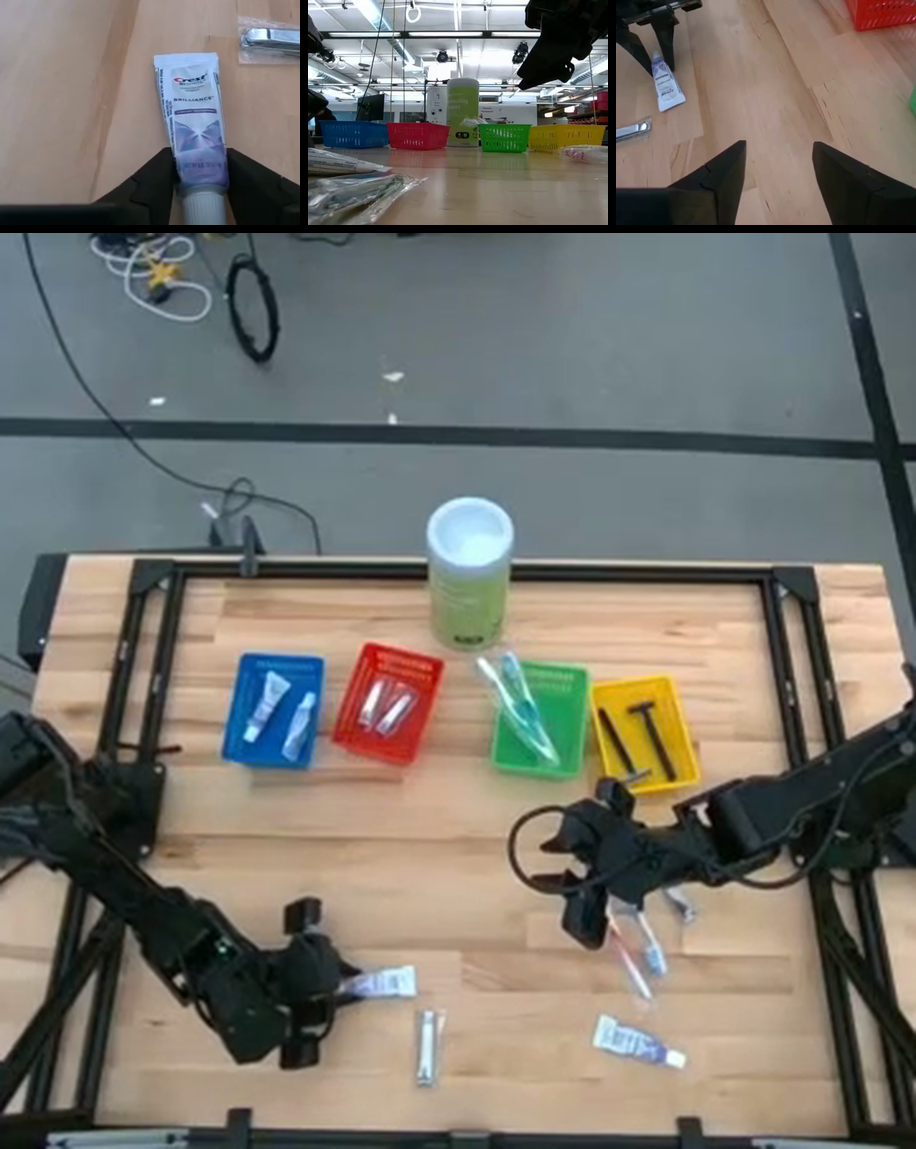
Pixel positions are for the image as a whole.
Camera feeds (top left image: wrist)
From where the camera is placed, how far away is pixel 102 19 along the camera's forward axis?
16.1 centimetres

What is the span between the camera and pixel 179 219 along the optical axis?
0.332 ft

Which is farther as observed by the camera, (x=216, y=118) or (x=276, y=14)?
(x=276, y=14)

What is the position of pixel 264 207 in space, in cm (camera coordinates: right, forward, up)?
(3.2, 6.2, -2.7)

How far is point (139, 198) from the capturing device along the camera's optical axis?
0.063m

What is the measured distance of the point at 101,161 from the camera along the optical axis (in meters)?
0.116

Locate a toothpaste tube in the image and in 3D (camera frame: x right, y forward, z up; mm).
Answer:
(195, 135), at (19, 98, -10)

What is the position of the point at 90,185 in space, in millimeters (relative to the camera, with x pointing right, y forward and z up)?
(-27, 110, -33)

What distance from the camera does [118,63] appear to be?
144 millimetres

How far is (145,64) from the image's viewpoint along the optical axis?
14.3cm

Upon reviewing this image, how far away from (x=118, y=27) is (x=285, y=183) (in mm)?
134

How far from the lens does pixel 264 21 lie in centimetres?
16.0

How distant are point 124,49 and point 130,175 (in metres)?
0.078

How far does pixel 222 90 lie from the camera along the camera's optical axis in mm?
133

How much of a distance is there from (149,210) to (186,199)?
3.2cm

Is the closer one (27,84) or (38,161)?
(38,161)

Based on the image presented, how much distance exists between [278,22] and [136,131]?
0.128m
